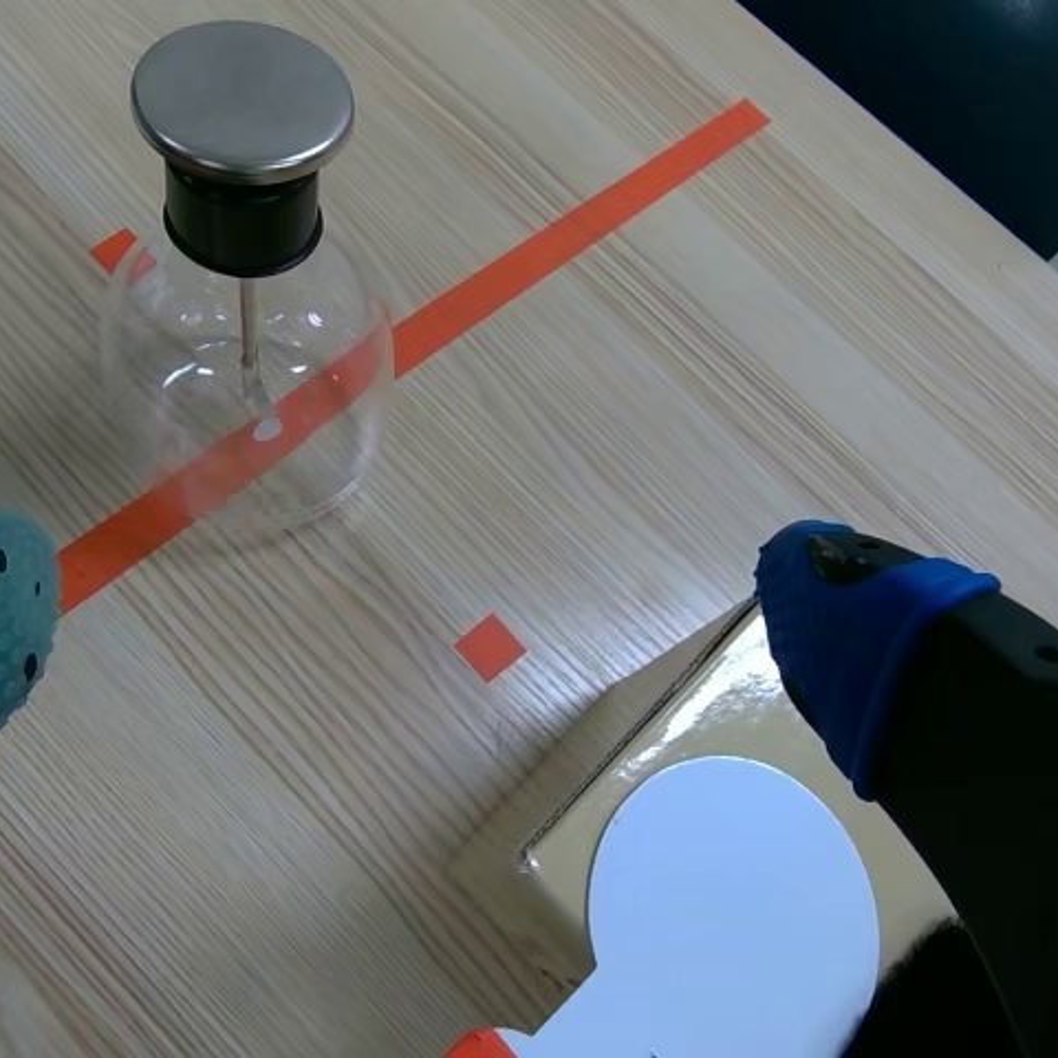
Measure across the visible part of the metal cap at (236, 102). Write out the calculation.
Actual size ~ 4.8 cm
Endpoints: (133, 102), (353, 102)
Size in the image = 353 - 133 = 220 px
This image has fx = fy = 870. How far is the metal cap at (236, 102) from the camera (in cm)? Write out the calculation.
Distance = focal length * actual size / size in the image = 870 * 4.8 / 220 = 19.0 cm
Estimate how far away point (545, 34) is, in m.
0.46
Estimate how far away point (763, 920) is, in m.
0.19
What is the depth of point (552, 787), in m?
0.28
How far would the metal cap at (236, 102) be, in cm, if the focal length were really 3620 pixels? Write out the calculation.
Distance = focal length * actual size / size in the image = 3620 * 4.8 / 220 = 79.0 cm
